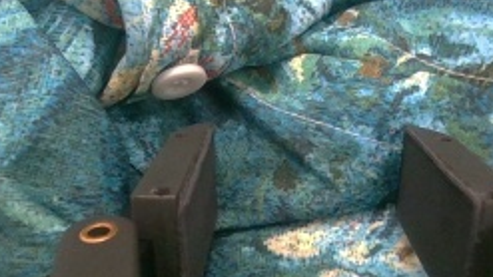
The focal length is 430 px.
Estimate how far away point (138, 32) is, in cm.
8.9
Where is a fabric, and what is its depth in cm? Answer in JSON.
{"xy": [442, 16], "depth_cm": 11.8}
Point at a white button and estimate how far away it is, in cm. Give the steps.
Position in the image: (182, 78)
Endpoints: (151, 88), (205, 75)
Apparent size = √((205 − 151)² + (88 − 75)²) = 56 px
Actual size ≈ 1.1 cm
Depth = focal length × actual size ÷ apparent size = 430 × 1.1 ÷ 56 = 8.4 cm
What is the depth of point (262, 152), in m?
0.10
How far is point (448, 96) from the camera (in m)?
0.10
